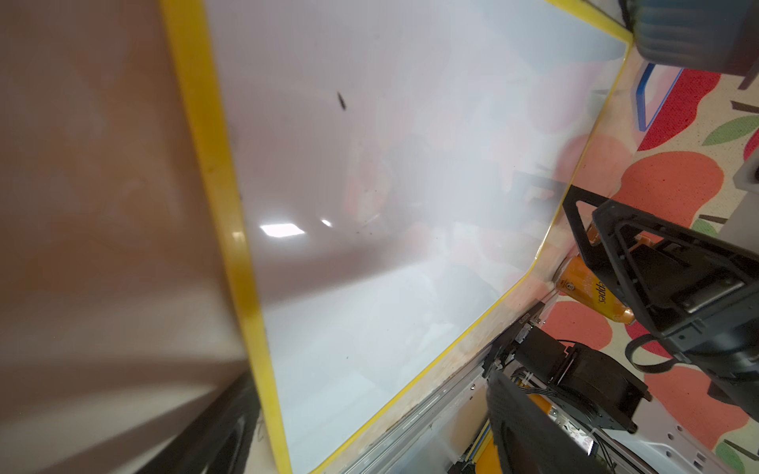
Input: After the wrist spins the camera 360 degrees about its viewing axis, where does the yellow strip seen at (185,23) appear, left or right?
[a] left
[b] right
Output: [a] left
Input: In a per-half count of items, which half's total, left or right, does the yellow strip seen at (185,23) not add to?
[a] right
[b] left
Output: [a] right
